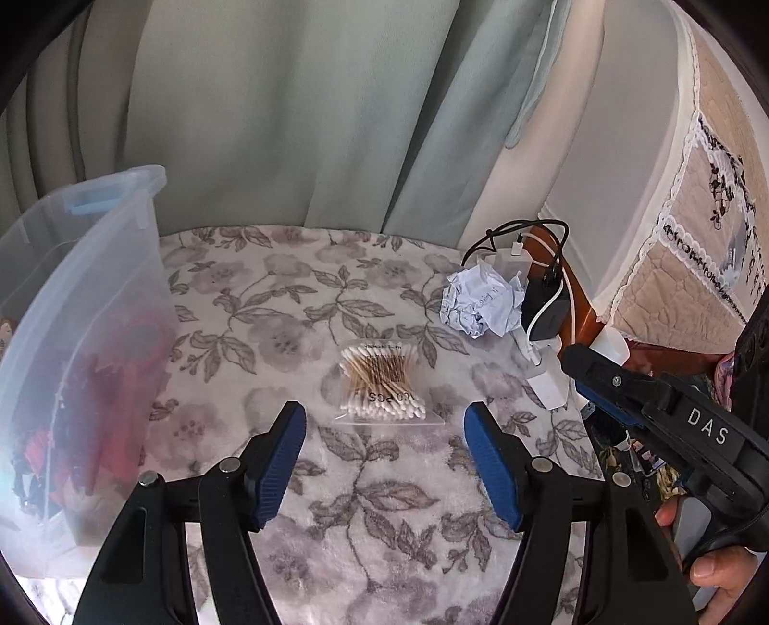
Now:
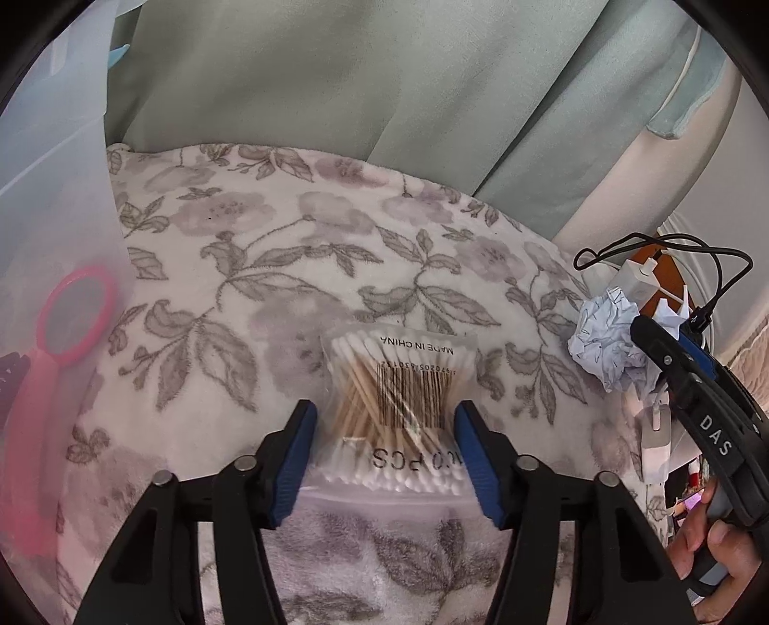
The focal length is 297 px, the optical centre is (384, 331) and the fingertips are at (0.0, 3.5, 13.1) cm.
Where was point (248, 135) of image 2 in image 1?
[223, 220]
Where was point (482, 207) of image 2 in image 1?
[388, 239]
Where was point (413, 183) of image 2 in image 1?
[335, 234]
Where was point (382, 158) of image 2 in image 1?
[313, 221]
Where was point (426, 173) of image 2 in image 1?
[345, 224]
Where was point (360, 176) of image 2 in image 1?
[300, 237]
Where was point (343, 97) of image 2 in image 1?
[280, 185]
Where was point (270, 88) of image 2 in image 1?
[232, 188]
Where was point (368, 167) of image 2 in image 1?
[305, 230]
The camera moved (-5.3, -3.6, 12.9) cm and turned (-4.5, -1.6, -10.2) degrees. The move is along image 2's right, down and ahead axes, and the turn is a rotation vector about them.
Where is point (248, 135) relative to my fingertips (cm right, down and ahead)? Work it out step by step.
Same point in image 1: (223, 220)
Lens distortion: too large to triangulate
Depth: about 20.8 cm
Right of the camera: about -12.5 cm
Down from the camera: about -18.0 cm
Offset = (right, down, depth) - fingertips = (-12.5, -18.0, 20.8) - (0.0, 3.5, 13.1) = (-12.5, -21.5, 7.7) cm
Would the fingertips close on that exact spot? no
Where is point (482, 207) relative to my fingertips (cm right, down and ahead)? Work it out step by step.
Same point in image 1: (388, 239)
Lens distortion: too large to triangulate
Depth: about 26.0 cm
Right of the camera: about 9.5 cm
Down from the camera: about -12.0 cm
Offset = (right, down, depth) - fingertips = (9.5, -12.0, 26.0) - (0.0, 3.5, 13.1) = (9.5, -15.5, 12.9) cm
Would the fingertips close on that exact spot? no
